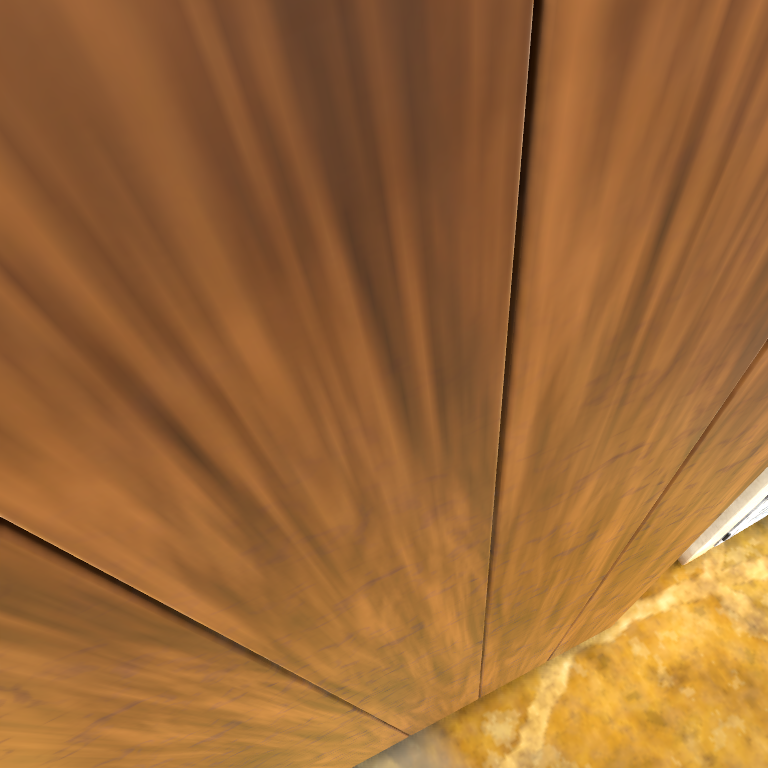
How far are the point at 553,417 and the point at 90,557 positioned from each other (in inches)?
9.63

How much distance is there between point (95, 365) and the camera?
196 mm

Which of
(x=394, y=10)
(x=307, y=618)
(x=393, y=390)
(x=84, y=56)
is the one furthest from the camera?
(x=307, y=618)

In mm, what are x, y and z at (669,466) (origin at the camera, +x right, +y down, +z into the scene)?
(253, 73, 623)

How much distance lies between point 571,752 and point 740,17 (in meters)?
1.884

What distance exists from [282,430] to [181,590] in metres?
0.135

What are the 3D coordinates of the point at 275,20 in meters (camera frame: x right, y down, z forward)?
(-0.022, -0.072, 0.140)

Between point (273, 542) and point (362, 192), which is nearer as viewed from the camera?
point (362, 192)

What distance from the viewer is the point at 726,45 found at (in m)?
0.206

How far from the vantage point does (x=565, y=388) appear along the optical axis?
1.200ft

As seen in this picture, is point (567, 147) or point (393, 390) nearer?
point (567, 147)

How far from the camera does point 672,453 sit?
0.589 meters

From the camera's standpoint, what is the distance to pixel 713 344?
0.414 meters

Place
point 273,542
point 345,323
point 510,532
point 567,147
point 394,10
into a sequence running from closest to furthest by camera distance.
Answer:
point 394,10
point 567,147
point 345,323
point 273,542
point 510,532

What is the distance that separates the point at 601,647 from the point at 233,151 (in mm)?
1944

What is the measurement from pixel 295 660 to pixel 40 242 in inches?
19.63

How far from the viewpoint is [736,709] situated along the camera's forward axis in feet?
5.735

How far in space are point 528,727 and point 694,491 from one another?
4.098ft

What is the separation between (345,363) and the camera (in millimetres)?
253

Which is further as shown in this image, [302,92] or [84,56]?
[302,92]

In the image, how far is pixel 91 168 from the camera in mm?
148

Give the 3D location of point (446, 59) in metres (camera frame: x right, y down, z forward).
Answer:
(0.015, -0.077, 0.166)

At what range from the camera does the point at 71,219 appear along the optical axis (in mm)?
156
